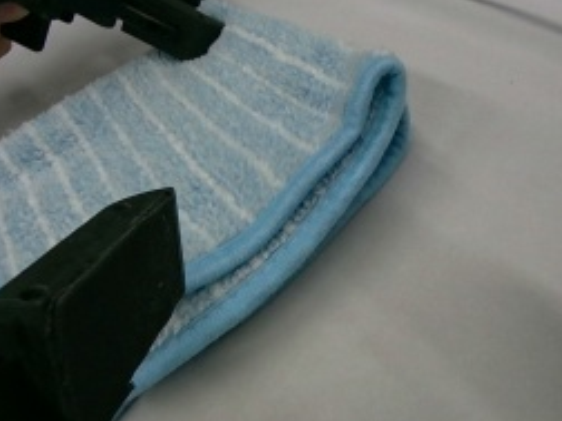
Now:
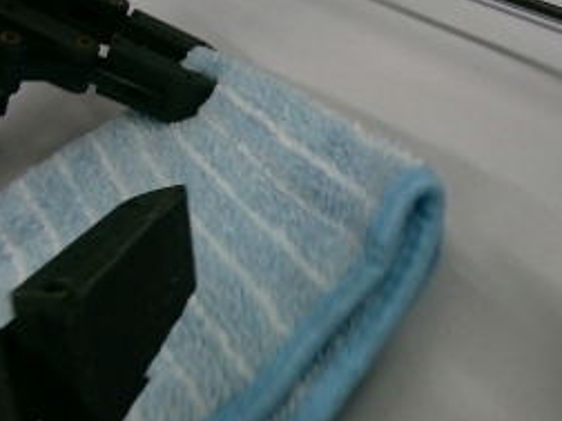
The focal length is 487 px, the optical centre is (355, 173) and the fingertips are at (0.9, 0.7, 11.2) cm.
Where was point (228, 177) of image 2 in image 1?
[234, 90]
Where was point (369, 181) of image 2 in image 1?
[347, 76]
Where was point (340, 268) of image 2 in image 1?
[323, 138]
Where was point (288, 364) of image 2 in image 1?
[281, 206]
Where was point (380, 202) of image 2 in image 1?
[355, 82]
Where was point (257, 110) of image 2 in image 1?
[259, 38]
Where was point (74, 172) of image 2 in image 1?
[103, 97]
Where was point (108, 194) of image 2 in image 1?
[133, 113]
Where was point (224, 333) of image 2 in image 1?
[230, 195]
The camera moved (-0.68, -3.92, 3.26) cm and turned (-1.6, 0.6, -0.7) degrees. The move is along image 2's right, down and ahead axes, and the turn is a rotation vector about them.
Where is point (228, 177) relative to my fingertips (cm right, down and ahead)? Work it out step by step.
In image 1: (234, 90)
Lens distortion: small
With the camera's turn undone = (234, 90) rotated by (1.6, -0.6, 0.7) degrees = (229, 74)
Shift in y = 74 - 177 = -103 px
Pixels from centre = 74 - 173 = -99 px
Depth = (focal length * move down - pixels from centre * move ahead) / shift = (487 * (-3.92) - (-99) * 3.26) / (-103) = (-1909.04 - (-322.74)) / (-103) = -1586.3 / (-103) = 15.4 cm
Right of the camera = (x - centre x) * depth / focal length = (228 - 355) * 15.4 / 487 = -4.0 cm
Down from the camera = (y - centre y) * depth / focal length = (177 - 173) * 15.4 / 487 = 0.1 cm
From the fingertips = (right, down, depth) - fingertips = (-4.0, 0.1, 15.4) - (0.9, 0.7, 11.2) = (-4.9, -0.6, 4.2) cm
If I closed now, would that point be between the fingertips? no
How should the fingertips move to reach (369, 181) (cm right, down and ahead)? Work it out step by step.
In image 1: (347, 76)
Lens distortion: small
With the camera's turn undone = (347, 76) rotated by (1.6, -0.6, 0.7) degrees = (343, 62)
Shift in y = 62 - 181 = -119 px
Pixels from centre = 62 - 173 = -111 px
Depth = (focal length * move down - pixels from centre * move ahead) / shift = (487 * (-3.92) - (-111) * 3.26) / (-119) = (-1909.04 - (-361.86)) / (-119) = -1547.18 / (-119) = 13.0 cm
Right of the camera = (x - centre x) * depth / focal length = (369 - 355) * 13.0 / 487 = 0.4 cm
Down from the camera = (y - centre y) * depth / focal length = (181 - 173) * 13.0 / 487 = 0.2 cm
From the fingertips = (right, down, depth) - fingertips = (0.4, 0.2, 13.0) - (0.9, 0.7, 11.2) = (-0.5, -0.5, 1.8) cm
If I closed now, would that point be between the fingertips? no
